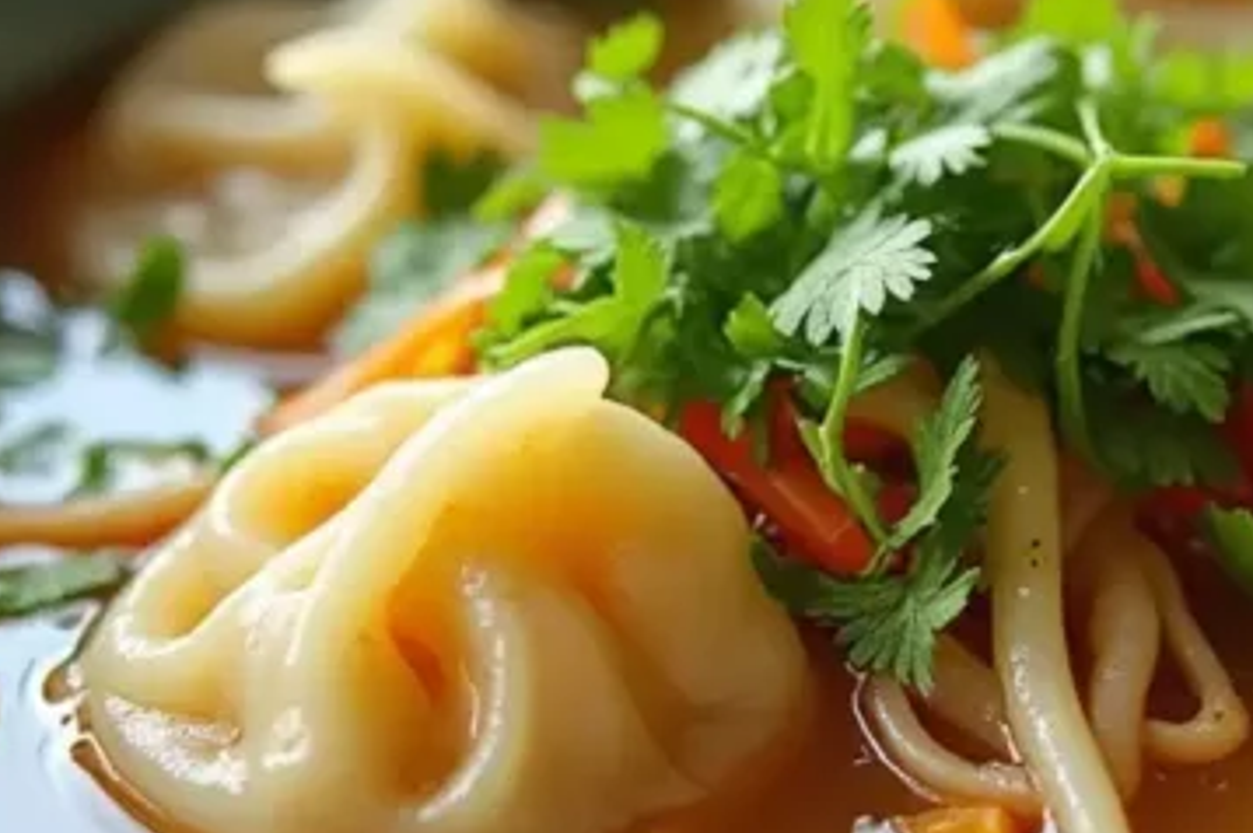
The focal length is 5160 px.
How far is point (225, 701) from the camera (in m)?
0.311
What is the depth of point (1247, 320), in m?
0.319
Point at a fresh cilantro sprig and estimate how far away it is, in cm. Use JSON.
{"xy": [918, 260], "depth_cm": 31.0}
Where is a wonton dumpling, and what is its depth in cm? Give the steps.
Pixel: (446, 638)
Edge pixels: (85, 708), (754, 579)
Apparent size = sqrt((754 - 85)^2 + (708 - 579)^2) = 681 px
Actual size ≈ 4.1 cm
Depth = focal length * actual size / apparent size = 5160 * 4.1 / 681 = 31.1 cm
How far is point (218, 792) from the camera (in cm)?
30.3
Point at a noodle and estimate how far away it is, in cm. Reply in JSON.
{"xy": [1051, 670], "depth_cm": 30.7}
